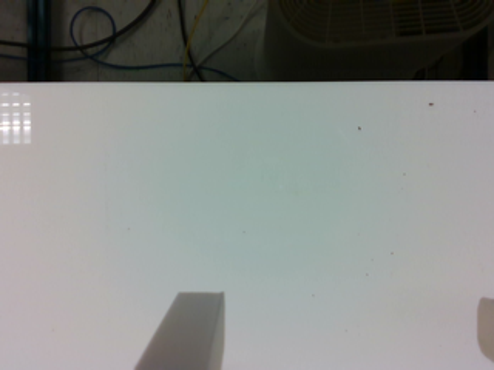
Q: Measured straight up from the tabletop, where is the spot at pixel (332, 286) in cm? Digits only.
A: 0.0
